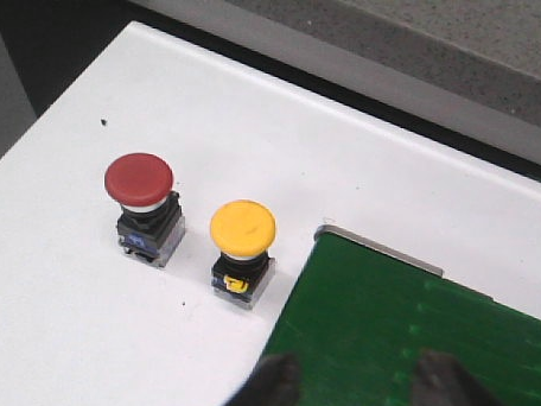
Input: How far away from the viewer does the green conveyor belt near (362,311) sit? Answer in a sentence.
Output: The distance from the camera to the green conveyor belt near (362,311) is 12.9 inches.
Input: Give me the direct distance from the red cap near (138,178) to the green conveyor belt near (362,311). Answer in a sentence.
Output: The segment joining the red cap near (138,178) and the green conveyor belt near (362,311) has a length of 6.0 inches.
Input: For a two-finger grasp, how wide is the yellow button near (243,228)? Answer in a sentence.
Output: A grasp on the yellow button near (243,228) requires a jaw opening of about 1.4 inches.
